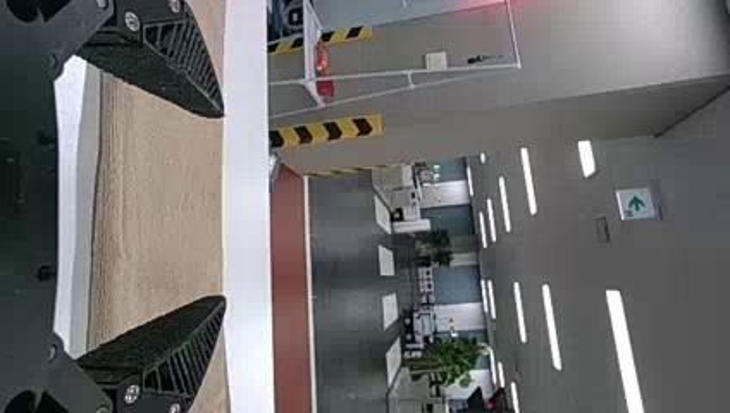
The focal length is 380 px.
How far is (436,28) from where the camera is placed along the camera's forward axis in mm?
2276

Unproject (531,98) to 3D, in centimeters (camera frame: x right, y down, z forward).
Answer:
(89.5, -59.2, 207.6)

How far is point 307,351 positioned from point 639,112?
291.4 centimetres

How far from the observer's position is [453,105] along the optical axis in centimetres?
216.2

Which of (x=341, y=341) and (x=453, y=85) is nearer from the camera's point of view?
(x=453, y=85)

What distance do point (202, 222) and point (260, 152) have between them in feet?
0.700

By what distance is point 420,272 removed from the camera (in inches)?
438.56

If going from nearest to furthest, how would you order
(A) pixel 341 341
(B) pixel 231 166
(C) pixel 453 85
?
(B) pixel 231 166
(C) pixel 453 85
(A) pixel 341 341

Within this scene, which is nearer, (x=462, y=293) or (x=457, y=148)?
(x=457, y=148)

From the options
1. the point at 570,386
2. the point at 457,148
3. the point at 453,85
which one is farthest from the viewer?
the point at 570,386

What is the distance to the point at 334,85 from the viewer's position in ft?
7.616

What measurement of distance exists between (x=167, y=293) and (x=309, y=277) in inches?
117.19

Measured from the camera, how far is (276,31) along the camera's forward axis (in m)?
2.501

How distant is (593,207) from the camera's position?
390.6 cm

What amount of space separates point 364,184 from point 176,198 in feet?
18.915

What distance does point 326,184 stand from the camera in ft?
13.131

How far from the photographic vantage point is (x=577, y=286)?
4.606m

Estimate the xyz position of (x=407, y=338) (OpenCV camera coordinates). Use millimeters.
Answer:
(877, 3198, 8953)

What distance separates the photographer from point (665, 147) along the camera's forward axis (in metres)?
2.588

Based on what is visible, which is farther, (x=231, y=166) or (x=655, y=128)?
(x=655, y=128)

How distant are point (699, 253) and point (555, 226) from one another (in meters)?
2.908

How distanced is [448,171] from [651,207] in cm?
857.0

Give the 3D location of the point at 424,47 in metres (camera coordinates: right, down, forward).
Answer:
(0.327, -0.959, 2.266)
